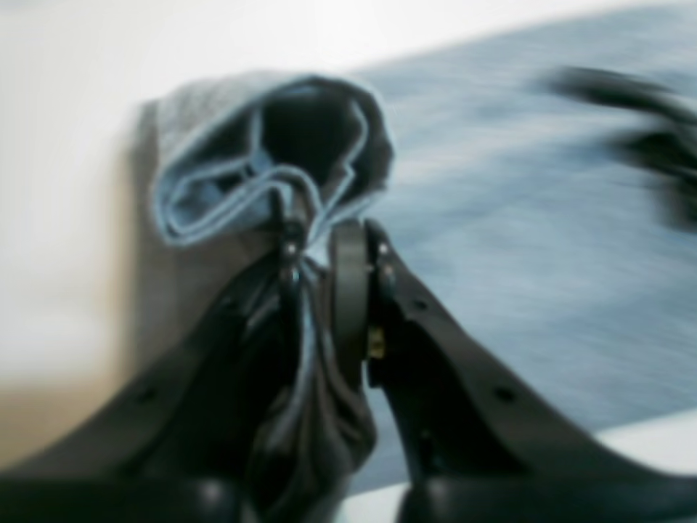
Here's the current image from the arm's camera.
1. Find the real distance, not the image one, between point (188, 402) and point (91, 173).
7.2 inches
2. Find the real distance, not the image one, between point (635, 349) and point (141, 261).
8.9 inches
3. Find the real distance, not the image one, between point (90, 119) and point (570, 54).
10.0 inches
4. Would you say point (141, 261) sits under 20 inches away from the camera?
yep
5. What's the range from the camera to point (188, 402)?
2.4 inches
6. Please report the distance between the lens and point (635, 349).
6.8 inches
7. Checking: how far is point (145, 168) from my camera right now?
7.6 inches
